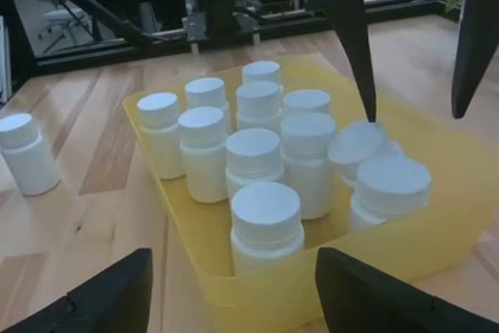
is the cap at (158, 108) left of the jaws
Yes or no? -> Yes
is the yellow basket at (261, 301) left of the jaws
Yes or no? -> No
is the bottle at (309, 127) left of the jaws
Yes or no? -> No
how much further forward from fingertips to the cap at (158, 108)
Report lengths in inches. Tell me briefly. -> About 9.0 in along the axis.
Determine if the end effector, advanced 4 in along its pointing direction, would still be short of the yellow basket at (261, 301). Yes or no? -> No
Tell me the along-axis distance from the gripper's tips to the bottle at (309, 127). Report lengths in inches. Tell me briefly. -> About 6.3 in.
Up or down, in the image from the gripper's camera, to point the fingers at the yellow basket at (261, 301)? Tell me briefly. -> Down in the wrist-cam view.
